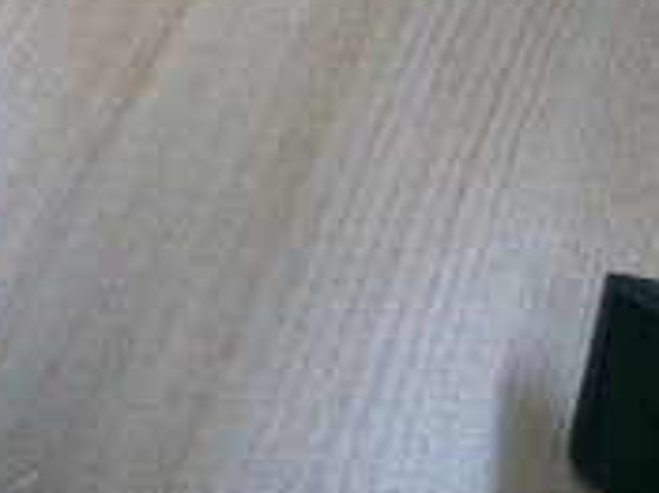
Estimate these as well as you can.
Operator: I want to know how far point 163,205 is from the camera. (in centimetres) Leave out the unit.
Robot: 11.3
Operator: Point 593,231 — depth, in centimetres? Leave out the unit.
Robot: 12.5
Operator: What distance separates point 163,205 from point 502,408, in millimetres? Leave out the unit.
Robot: 52
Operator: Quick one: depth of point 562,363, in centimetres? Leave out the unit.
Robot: 11.5
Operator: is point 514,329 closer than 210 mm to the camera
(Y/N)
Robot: Y
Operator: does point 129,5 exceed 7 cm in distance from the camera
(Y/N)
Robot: Y
